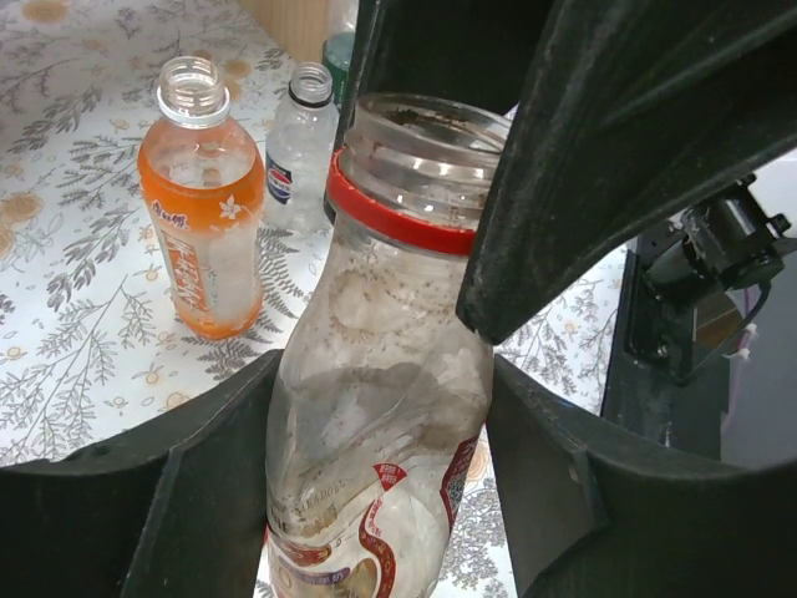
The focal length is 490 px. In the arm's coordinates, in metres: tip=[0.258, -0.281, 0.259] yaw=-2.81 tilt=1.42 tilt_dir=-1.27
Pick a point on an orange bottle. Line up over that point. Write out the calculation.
Orange bottle: pixel (201, 165)
Going straight down, the gripper lands at: (384, 362)
Offset right in the picture ~ -0.080 m
Offset up in the picture ~ 0.112 m
Picture right, in the arm's axes = (cos(yaw), sin(yaw)) = (cos(-2.81), sin(-2.81)) = (-0.946, -0.326)
Picture up, in the arm's axes = (-sin(yaw), cos(yaw)) = (0.326, -0.946)
Move = offset right * picture right + offset up * picture up = -0.080 * (-0.946, -0.326) + 0.112 * (0.326, -0.946) = (0.112, -0.080) m
New position = tip + move = (0.258, -0.281) + (0.112, -0.080) = (0.370, -0.361) m
Length of the move = sqrt(0.112**2 + (-0.080)**2) = 0.138 m
Lined up to begin with (within 0.02 m)? 0.138 >= 0.02, so no
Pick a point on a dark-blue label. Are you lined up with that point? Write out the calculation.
Dark-blue label: pixel (278, 177)
Going straight down, the gripper lands at: (384, 362)
Offset right in the picture ~ -0.052 m
Offset up in the picture ~ 0.217 m
Picture right, in the arm's axes = (cos(yaw), sin(yaw)) = (cos(-2.81), sin(-2.81)) = (-0.946, -0.326)
Picture up, in the arm's axes = (-sin(yaw), cos(yaw)) = (0.326, -0.946)
Move = offset right * picture right + offset up * picture up = -0.052 * (-0.946, -0.326) + 0.217 * (0.326, -0.946) = (0.120, -0.188) m
New position = tip + move = (0.258, -0.281) + (0.120, -0.188) = (0.378, -0.469) m
Length of the move = sqrt(0.120**2 + (-0.188)**2) = 0.223 m
Lined up (within 0.02 m)? 0.223 >= 0.02, so no
